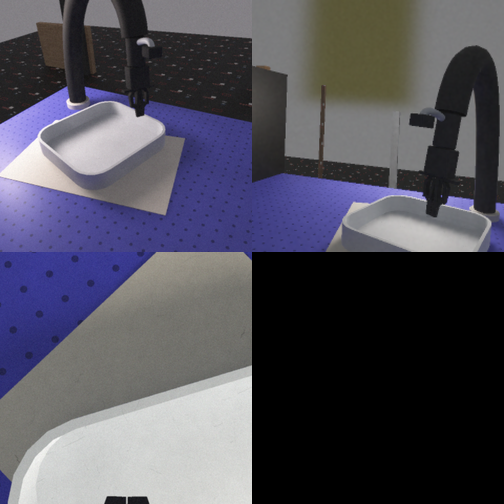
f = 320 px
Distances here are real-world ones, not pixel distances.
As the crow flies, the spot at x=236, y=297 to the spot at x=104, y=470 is 0.199m.
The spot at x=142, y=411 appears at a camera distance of 0.282m.
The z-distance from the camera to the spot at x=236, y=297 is 0.296m.
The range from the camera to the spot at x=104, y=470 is 0.276m.
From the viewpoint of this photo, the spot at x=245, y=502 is 0.277m away.
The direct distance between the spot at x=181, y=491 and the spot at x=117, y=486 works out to 0.056m.
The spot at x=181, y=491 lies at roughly 0.277m from the camera.
